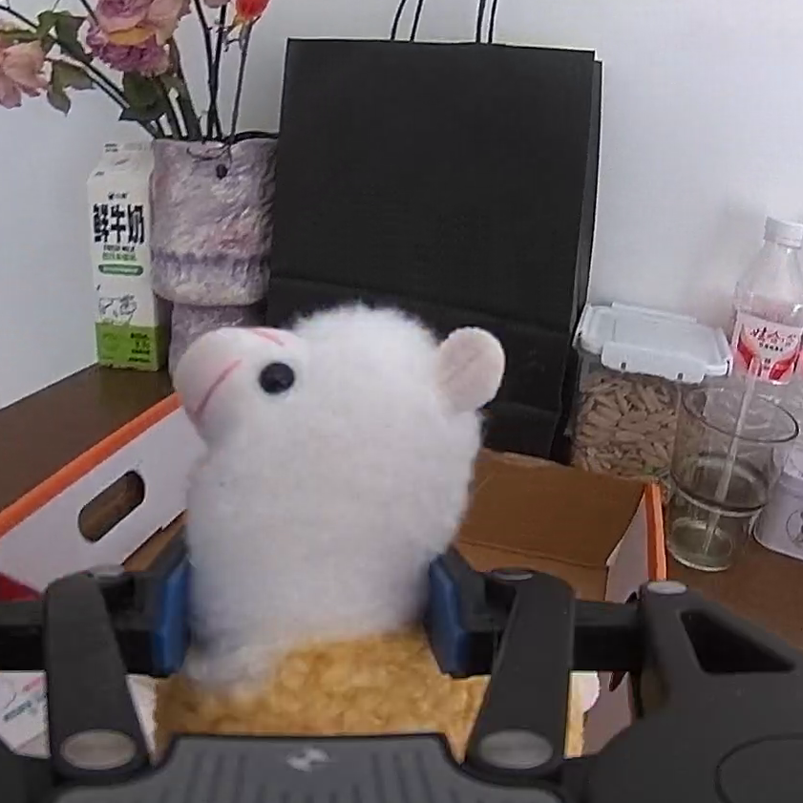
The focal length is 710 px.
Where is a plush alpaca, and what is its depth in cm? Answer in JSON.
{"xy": [342, 432], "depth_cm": 12.2}
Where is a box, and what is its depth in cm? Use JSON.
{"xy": [129, 315], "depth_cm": 71.4}
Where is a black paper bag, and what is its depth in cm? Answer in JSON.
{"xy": [437, 173], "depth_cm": 50.6}
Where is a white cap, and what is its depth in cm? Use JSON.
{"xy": [787, 233], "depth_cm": 44.5}
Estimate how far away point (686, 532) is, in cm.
42.9
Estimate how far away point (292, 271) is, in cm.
59.0
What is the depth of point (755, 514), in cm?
40.6
